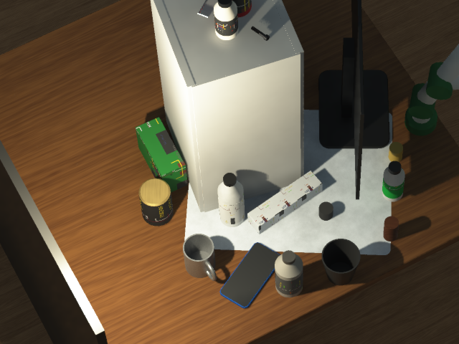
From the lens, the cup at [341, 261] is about 417cm away.
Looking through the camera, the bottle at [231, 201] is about 412cm away.
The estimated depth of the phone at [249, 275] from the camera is 416cm.
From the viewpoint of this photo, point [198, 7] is 385cm away.
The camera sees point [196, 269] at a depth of 413cm.
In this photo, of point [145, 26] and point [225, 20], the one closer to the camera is point [225, 20].
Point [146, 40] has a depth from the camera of 449cm.
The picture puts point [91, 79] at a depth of 444cm.
